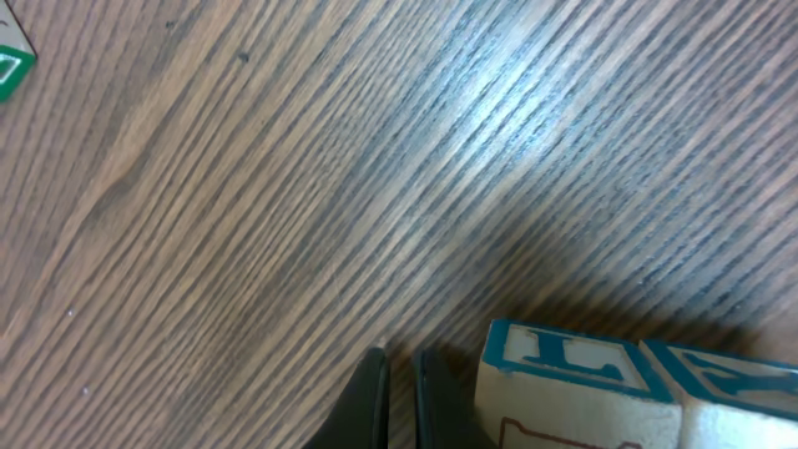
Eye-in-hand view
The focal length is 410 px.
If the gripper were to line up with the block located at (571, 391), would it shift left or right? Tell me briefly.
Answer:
From the hand's current position, the block located at (571, 391) is to the right.
